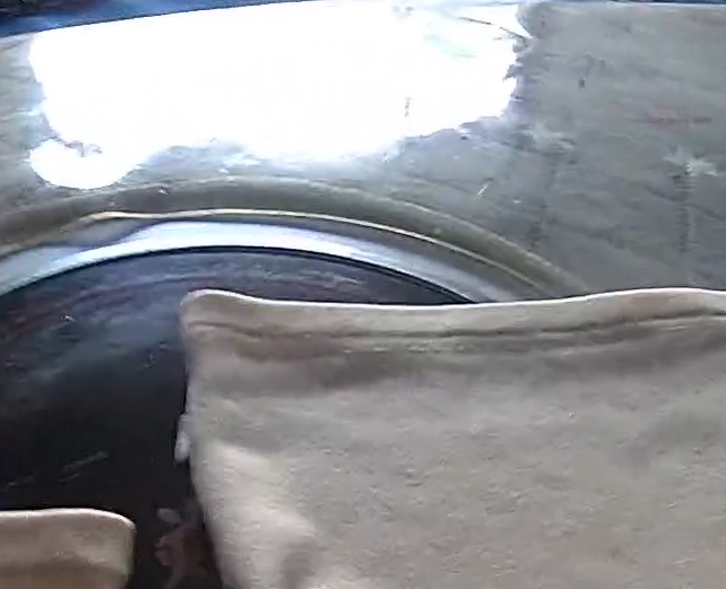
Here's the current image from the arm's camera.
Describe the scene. Beige cloth with a stitched hem lies over a worn grey surface, partly covering a dark round area with a shiny curved rim. A second piece of similar cloth shows at the bottom left. A bright white glare covers much of the upper part of the surface.
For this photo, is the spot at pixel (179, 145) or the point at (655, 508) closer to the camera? The point at (655, 508)
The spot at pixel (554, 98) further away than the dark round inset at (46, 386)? Yes
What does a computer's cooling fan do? It moves air through the computer to carry heat away from its parts.
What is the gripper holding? Nothing that can be seen; no gripper is clearly visible
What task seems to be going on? Possibly handling cloth, but it's unclear
